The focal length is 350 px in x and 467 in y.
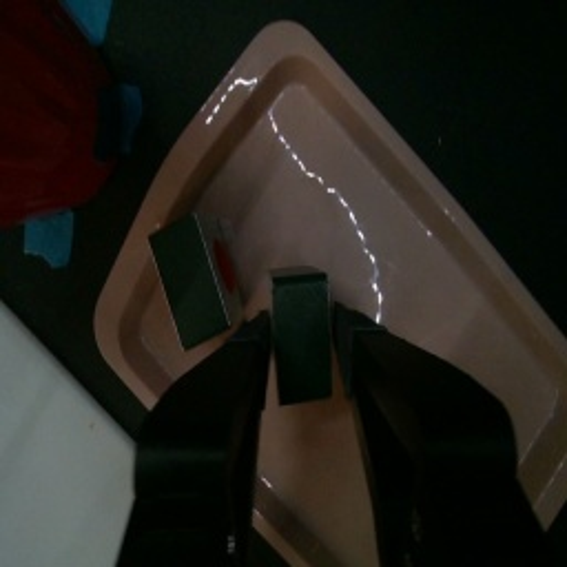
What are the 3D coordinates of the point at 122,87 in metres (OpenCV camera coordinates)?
(-0.078, -0.071, 0.164)

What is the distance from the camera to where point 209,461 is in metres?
0.070

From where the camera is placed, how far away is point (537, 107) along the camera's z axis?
163mm

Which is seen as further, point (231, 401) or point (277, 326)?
point (277, 326)

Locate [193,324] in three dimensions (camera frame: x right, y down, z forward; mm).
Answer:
(-36, 12, 134)

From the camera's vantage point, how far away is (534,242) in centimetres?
16.7

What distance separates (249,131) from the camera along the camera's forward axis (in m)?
0.166

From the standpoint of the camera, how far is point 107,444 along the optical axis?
17.8 cm

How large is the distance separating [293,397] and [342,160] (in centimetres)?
8.9

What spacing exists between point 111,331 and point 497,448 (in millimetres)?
157

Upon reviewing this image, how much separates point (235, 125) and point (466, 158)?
111 millimetres

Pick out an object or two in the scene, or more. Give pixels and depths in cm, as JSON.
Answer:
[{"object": "pink tray", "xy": [421, 244], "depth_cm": 16.9}]

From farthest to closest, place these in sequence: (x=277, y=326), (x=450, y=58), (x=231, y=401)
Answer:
(x=450, y=58), (x=277, y=326), (x=231, y=401)

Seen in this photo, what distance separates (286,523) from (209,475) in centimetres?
12.2

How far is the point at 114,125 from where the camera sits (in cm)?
15.9

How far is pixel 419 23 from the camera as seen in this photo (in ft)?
0.530

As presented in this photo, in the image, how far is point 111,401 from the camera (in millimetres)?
179

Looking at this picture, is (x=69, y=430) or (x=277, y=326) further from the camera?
(x=69, y=430)
